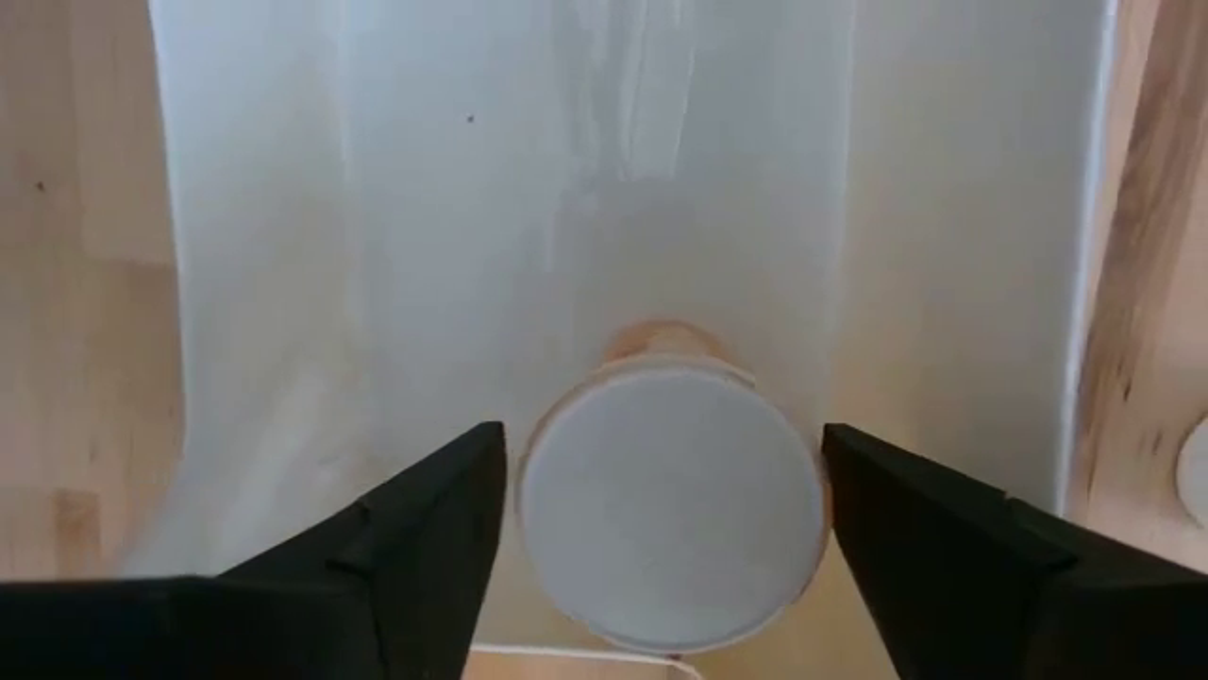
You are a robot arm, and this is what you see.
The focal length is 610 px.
Query: How wide is the pill bottle at column 674, row 501 where the fingers would close on it?
1) 4.2 centimeters 2) 2.0 centimeters
Result: 1
Query: Camera-to-pill bottle at column 674, row 501 range?
1) 3.0 centimeters 2) 5.0 centimeters 3) 1.8 centimeters 4) 8.3 centimeters
Result: 4
